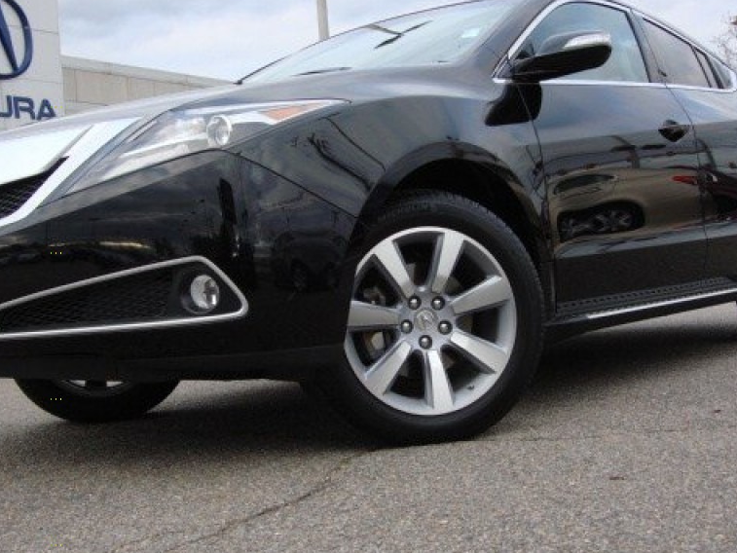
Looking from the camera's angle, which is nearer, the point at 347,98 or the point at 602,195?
the point at 347,98

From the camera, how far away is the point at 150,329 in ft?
9.31

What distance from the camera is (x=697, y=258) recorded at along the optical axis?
435cm

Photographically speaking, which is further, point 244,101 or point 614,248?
point 614,248

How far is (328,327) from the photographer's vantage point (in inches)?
116

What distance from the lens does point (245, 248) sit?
2836 millimetres

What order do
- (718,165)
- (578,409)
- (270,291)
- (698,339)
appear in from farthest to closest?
1. (698,339)
2. (718,165)
3. (578,409)
4. (270,291)

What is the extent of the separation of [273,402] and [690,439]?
5.91 ft

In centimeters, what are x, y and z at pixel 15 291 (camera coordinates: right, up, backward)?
(-96, -4, -288)

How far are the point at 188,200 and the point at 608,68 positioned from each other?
6.81ft

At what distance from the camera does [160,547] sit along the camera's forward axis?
2362 mm

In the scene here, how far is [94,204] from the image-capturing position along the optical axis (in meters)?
2.81

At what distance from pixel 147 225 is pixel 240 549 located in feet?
3.09

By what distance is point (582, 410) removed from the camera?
3641 mm

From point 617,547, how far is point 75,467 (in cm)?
182

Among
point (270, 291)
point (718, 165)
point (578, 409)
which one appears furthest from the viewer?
point (718, 165)

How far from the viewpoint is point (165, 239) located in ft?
9.22

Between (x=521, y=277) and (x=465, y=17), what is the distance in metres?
1.26

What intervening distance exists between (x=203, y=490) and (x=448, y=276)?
3.15 feet

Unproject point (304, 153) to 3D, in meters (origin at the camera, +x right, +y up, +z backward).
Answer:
(-0.18, 0.34, -2.93)

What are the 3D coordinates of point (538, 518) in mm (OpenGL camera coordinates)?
(380, -540, -2370)

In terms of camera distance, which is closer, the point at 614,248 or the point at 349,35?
the point at 614,248

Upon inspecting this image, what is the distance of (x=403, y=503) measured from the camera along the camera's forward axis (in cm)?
255
